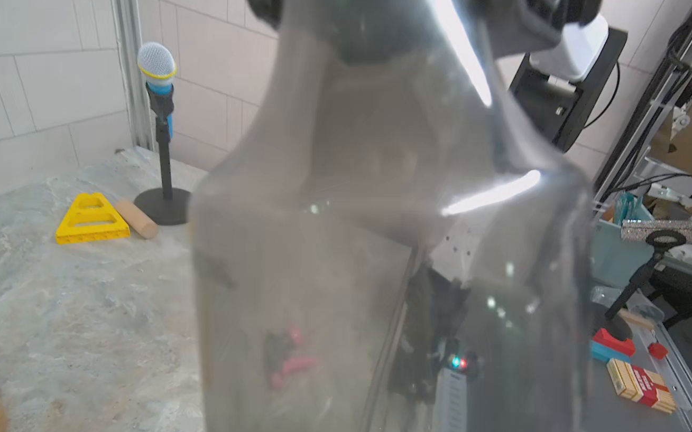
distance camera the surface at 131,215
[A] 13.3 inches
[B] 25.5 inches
B
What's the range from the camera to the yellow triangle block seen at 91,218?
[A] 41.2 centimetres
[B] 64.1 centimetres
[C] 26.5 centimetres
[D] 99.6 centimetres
B
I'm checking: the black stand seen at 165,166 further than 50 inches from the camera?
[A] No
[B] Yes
A
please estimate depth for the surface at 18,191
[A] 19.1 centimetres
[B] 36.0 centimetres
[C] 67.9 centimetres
C
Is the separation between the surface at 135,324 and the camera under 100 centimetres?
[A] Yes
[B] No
A
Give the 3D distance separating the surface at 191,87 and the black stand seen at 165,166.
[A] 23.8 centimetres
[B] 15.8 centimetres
A
